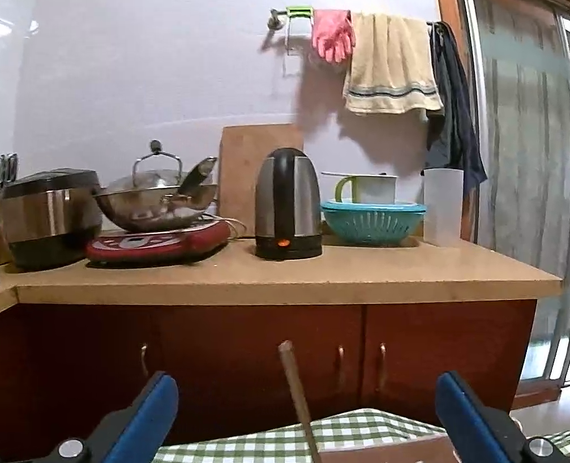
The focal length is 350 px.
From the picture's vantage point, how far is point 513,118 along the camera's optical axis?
1297 millimetres

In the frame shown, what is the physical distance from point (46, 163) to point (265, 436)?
128.2cm

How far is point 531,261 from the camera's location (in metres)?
1.354

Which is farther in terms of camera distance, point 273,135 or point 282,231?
point 273,135

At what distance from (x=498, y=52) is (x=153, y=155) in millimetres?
1548

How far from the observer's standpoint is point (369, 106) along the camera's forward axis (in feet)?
3.286

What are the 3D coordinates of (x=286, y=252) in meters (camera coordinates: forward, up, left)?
(0.715, -0.043, -0.002)

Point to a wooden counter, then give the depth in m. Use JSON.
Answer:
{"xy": [279, 273], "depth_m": 0.620}

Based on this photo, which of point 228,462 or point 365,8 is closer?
point 228,462

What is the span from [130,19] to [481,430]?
1482 mm

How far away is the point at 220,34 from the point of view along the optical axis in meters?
1.067

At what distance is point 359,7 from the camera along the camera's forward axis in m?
1.035

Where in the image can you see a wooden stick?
(302, 415)

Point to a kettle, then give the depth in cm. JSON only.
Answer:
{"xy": [287, 202], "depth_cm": 70.0}

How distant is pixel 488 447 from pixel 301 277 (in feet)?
1.718

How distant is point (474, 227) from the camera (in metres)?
1.193

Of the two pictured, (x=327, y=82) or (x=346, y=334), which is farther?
(x=327, y=82)

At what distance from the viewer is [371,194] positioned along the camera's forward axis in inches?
35.97

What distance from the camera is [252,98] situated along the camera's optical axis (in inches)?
42.89

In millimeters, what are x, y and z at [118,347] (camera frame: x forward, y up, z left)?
(593, -213, 328)
